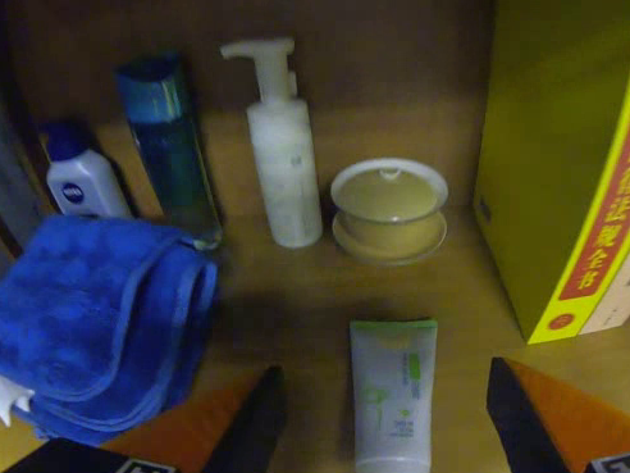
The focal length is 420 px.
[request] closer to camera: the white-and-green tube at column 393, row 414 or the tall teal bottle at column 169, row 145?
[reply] The white-and-green tube, it seems.
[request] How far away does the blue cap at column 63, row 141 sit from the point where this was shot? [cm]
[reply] 31.5 centimetres, roughly.
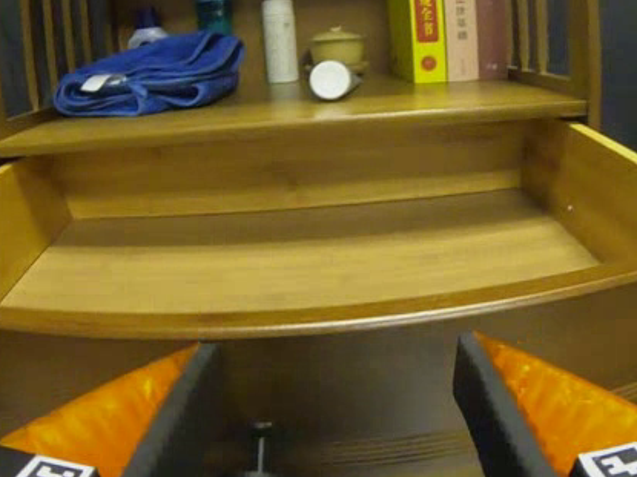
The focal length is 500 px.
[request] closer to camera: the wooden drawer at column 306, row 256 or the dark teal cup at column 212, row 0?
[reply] The wooden drawer, it seems.
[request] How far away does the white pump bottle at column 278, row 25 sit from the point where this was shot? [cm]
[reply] 64.4 centimetres, roughly.
